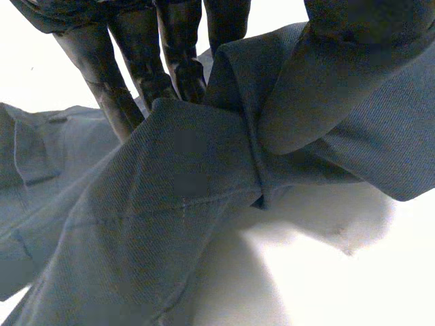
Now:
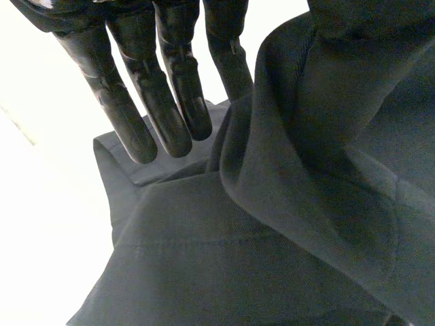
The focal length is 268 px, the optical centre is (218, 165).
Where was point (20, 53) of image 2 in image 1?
out of view
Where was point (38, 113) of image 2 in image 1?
out of view
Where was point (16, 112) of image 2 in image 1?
out of view
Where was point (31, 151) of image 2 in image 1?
out of view
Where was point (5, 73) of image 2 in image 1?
out of view
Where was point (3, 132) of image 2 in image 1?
out of view
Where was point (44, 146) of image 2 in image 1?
out of view
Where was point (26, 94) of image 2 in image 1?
out of view
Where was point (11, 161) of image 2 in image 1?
out of view
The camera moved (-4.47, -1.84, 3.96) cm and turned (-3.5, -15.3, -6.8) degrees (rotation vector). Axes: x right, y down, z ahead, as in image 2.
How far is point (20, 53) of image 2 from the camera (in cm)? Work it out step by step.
In image 1: out of view, so can't triangulate
Estimated depth ≈ 57.6 cm
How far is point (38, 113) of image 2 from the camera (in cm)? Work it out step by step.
In image 1: out of view, so can't triangulate
Estimated depth ≈ 64.2 cm
